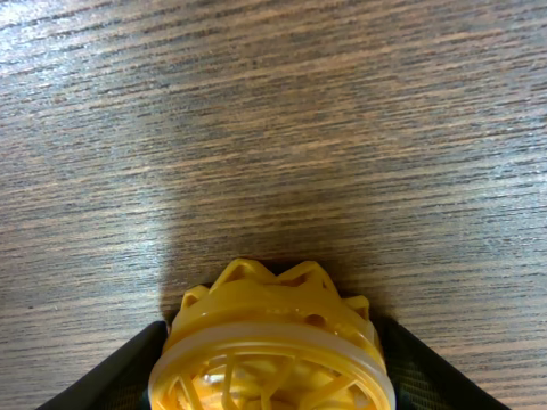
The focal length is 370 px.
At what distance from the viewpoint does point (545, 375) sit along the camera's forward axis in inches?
3.98

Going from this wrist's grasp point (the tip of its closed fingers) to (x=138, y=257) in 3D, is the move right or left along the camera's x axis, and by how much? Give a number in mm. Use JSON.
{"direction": "left", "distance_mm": 33}

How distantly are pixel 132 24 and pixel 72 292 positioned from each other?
69mm

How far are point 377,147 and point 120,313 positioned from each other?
0.255 feet

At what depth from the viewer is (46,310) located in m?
0.099

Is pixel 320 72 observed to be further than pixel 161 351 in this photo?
No

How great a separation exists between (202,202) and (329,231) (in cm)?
2.8

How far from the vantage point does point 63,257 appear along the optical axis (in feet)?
0.293

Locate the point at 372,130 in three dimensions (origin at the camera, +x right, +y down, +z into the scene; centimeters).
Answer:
(1.8, -1.4, 6.8)

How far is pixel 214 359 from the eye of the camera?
0.072 metres

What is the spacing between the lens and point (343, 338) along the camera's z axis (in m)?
0.073

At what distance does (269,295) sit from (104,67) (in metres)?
0.052

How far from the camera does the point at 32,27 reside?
0.205 feet

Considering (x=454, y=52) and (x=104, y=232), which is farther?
(x=104, y=232)

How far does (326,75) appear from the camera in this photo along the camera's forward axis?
0.064 meters

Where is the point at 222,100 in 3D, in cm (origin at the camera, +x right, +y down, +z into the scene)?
(-0.9, -1.9, 6.7)

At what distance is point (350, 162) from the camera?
0.235ft

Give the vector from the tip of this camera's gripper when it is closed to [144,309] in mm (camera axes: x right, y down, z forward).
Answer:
(-35, -7, 2)

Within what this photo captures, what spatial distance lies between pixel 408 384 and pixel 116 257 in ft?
0.231

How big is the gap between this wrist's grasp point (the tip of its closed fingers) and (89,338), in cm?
5.4

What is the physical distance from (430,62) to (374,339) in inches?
2.26

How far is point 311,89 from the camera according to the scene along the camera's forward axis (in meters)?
0.065

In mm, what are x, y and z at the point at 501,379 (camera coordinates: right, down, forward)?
(65, 50, 103)
